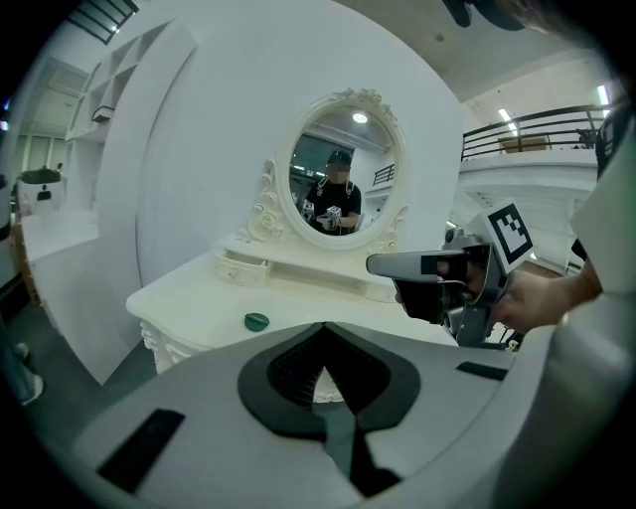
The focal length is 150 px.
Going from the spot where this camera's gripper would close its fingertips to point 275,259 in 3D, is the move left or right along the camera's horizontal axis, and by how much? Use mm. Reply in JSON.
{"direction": "left", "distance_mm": 150}

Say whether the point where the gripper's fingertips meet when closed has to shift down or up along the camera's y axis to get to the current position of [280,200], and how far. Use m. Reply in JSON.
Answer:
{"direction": "up", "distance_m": 0.249}

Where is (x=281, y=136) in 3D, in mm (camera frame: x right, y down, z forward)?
(-145, -454, 498)

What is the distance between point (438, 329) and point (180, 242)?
117.4 cm

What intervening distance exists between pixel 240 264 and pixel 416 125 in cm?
96.4

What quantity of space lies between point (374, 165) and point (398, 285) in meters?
0.61

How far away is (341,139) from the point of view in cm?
54.1

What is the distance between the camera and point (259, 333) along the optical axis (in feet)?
0.94

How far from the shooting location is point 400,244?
2.114 ft

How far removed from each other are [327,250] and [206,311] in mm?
471

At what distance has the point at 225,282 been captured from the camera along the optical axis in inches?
16.27

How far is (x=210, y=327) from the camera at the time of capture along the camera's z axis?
0.25m

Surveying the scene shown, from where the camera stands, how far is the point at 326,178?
1.905ft

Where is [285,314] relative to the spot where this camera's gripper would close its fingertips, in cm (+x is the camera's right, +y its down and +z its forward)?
(-9.3, 11.0, 25.8)

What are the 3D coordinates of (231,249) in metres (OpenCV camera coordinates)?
(-0.291, -0.009, 0.457)

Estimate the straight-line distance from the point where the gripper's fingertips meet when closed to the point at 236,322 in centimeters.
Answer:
28.4

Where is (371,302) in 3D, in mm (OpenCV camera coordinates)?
(203, 198, 546)

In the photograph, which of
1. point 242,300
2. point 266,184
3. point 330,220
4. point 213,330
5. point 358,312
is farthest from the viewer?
point 330,220

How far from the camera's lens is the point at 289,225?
58.3 cm

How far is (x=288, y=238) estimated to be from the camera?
598 millimetres

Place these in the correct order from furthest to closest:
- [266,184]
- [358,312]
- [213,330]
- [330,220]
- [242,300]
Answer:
[330,220], [266,184], [358,312], [242,300], [213,330]

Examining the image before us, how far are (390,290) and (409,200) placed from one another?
16.52 inches

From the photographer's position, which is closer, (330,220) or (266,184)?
(266,184)

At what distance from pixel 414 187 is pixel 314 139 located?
1.632ft

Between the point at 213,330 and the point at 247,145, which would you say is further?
the point at 247,145

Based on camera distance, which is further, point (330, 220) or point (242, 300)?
point (330, 220)

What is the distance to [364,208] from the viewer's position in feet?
2.08
